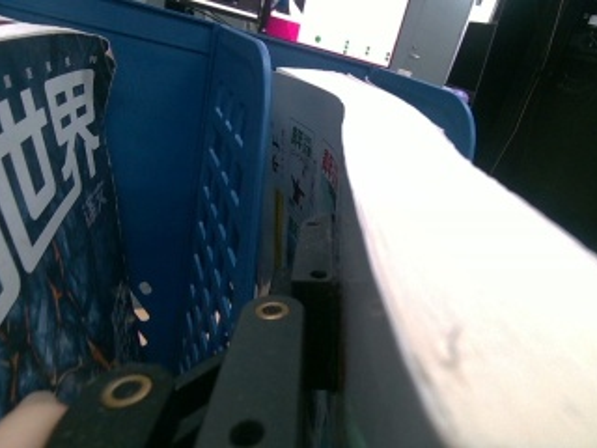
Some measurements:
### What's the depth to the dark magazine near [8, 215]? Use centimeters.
It's roughly 10.0 centimeters from the lens.

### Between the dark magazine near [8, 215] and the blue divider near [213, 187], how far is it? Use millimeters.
Around 81 millimeters.

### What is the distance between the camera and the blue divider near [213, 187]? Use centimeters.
The blue divider near [213, 187] sits about 17.3 centimeters away.

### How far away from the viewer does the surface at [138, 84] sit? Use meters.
Its depth is about 0.179 meters.

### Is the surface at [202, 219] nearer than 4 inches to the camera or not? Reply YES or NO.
NO

